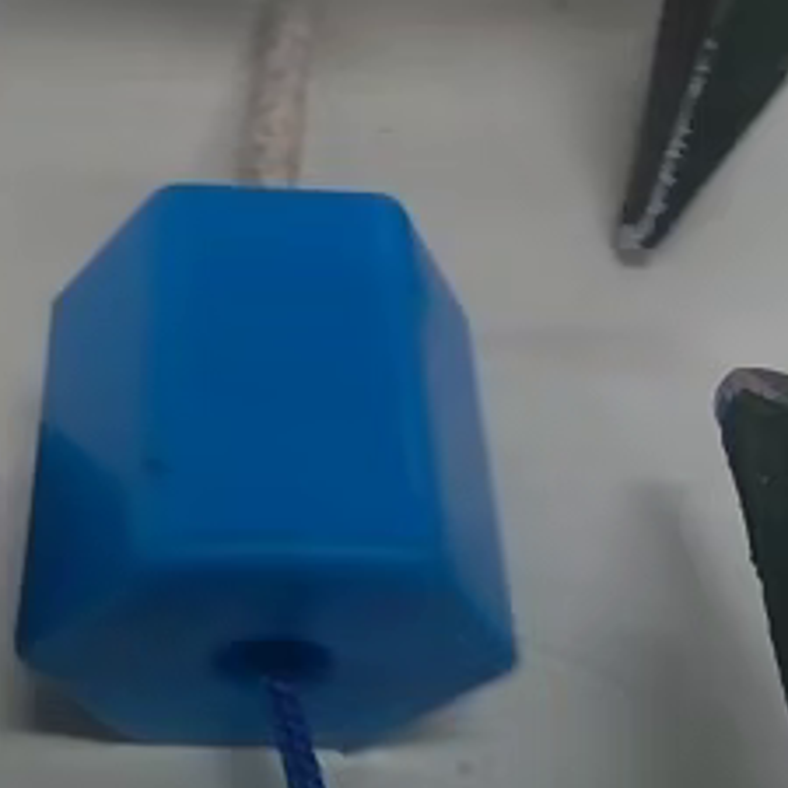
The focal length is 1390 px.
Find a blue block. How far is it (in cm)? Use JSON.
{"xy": [267, 495], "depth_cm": 8.4}
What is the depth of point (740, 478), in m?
0.093
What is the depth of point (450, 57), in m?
0.144
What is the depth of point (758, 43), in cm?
11.9
